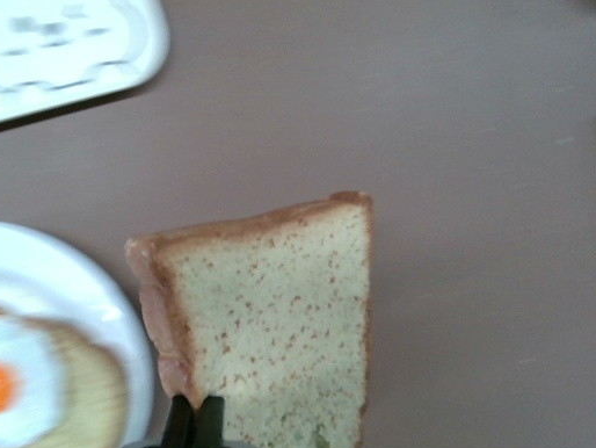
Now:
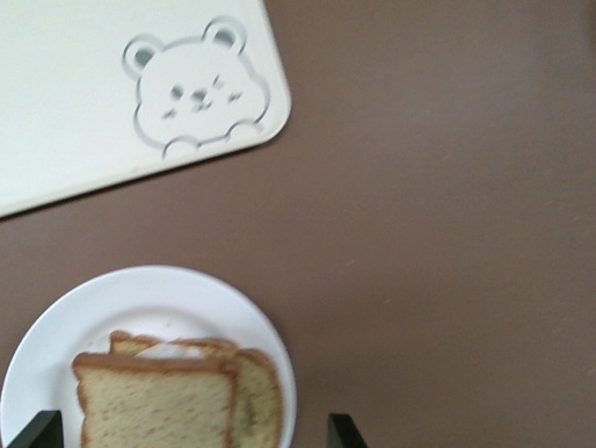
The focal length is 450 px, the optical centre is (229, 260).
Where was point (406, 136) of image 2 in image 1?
[315, 84]
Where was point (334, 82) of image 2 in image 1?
[225, 16]
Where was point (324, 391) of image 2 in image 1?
hidden
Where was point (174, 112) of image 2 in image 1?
[21, 49]
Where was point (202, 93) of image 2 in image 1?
[56, 27]
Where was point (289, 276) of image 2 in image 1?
hidden
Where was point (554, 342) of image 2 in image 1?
[485, 331]
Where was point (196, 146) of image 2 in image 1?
[50, 92]
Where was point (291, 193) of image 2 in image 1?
[170, 151]
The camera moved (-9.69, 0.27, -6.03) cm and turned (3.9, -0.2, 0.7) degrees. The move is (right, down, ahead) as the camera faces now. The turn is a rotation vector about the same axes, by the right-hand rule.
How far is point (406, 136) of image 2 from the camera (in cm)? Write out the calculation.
Same point in image 1: (315, 84)
Lens distortion: small
Corrected for the turn = (315, 84) rotated by (-3.9, 0.2, -0.7) degrees = (313, 117)
Disparity in x = 313 - 406 = -93 px
Pixels from centre = 313 - 229 = 84 px
Depth = (focal length × move right - pixels from centre × move ahead) / disparity = (450 × (-9.69) - 84 × (-6.03)) / (-93) = (-4360.5 - (-506.52)) / (-93) = -3853.98 / (-93) = 41.4 cm
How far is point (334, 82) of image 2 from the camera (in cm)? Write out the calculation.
Same point in image 1: (225, 16)
Lens distortion: small
Corrected for the turn = (225, 16) rotated by (-3.9, 0.2, -0.7) degrees = (224, 54)
Disparity in x = 224 - 334 = -110 px
Pixels from centre = 224 - 229 = -5 px
Depth = (focal length × move right - pixels from centre × move ahead) / disparity = (450 × (-9.69) - (-5) × (-6.03)) / (-110) = (-4360.5 - 30.15) / (-110) = -4390.65 / (-110) = 39.9 cm
